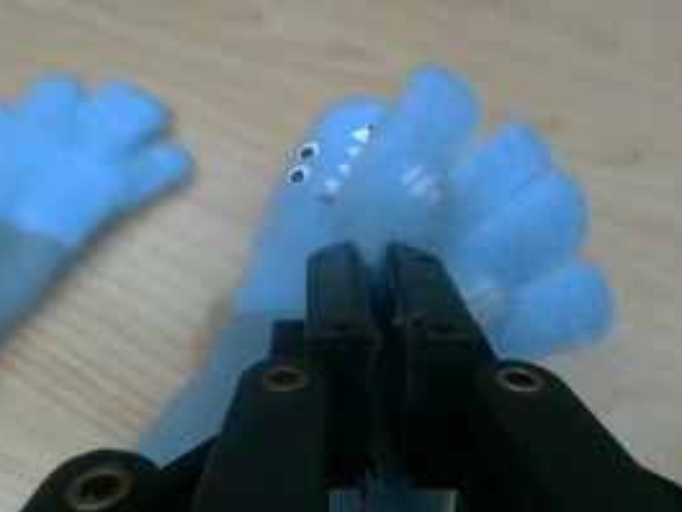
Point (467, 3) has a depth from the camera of 26.1 cm.
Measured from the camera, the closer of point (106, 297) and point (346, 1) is point (106, 297).
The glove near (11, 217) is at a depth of 17.6 cm.
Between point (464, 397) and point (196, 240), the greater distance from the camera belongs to point (196, 240).
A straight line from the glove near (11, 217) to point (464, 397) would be 16.3 cm long.
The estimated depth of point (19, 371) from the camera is 16.7 cm.
